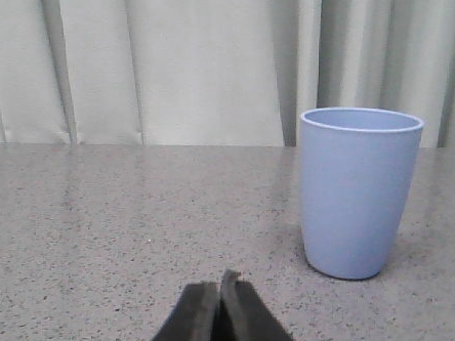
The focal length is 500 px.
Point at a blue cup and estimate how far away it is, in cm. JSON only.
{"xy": [358, 152], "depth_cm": 29.7}
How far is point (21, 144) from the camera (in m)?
0.665
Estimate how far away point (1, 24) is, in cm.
61.0
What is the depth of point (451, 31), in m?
0.654
